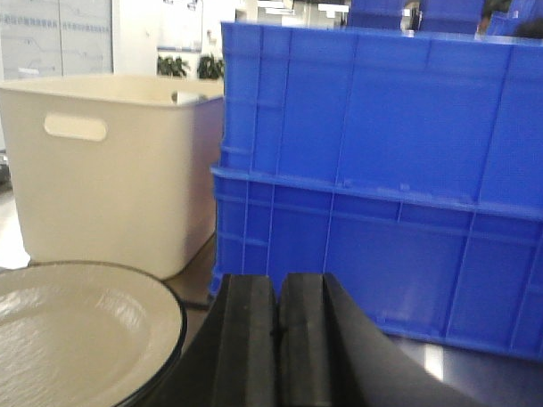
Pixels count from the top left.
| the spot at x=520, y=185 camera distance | 41.8 centimeters |
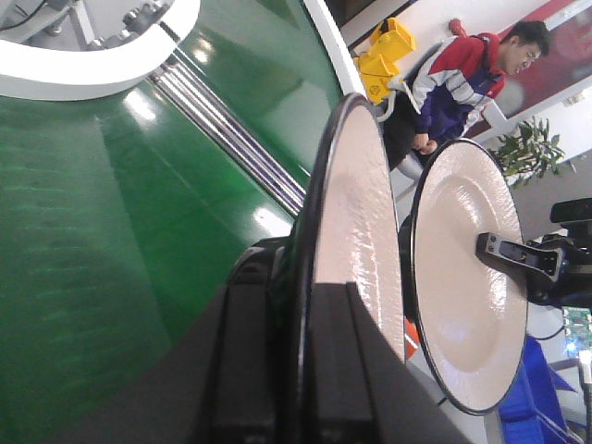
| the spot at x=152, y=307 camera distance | 46.3 centimeters |
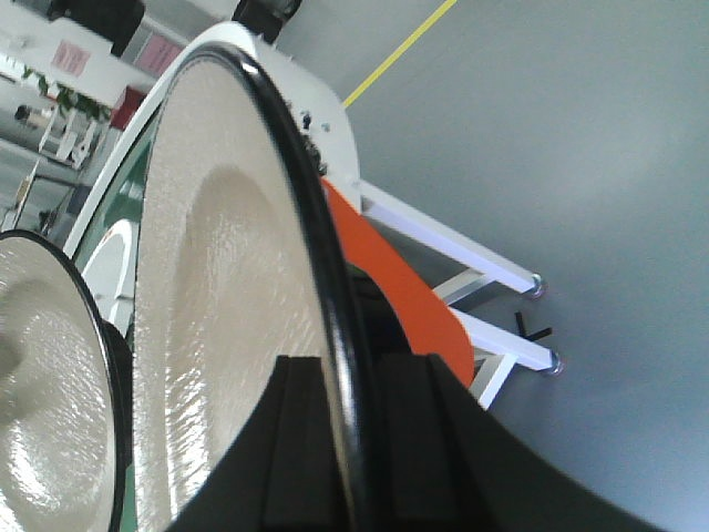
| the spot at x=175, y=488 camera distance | 22.2 centimeters |
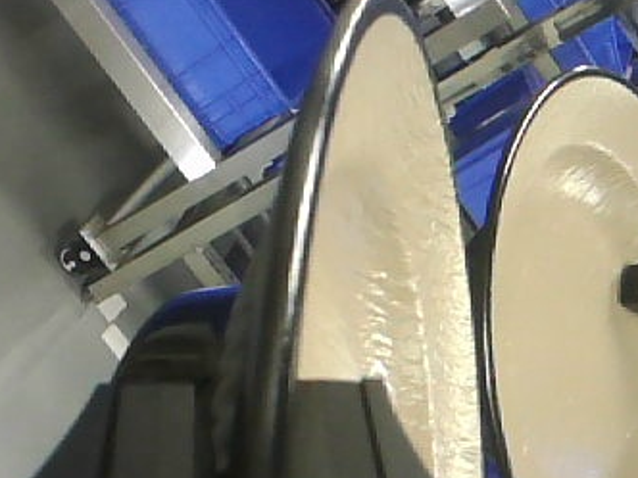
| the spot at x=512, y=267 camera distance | 37.1 centimeters |
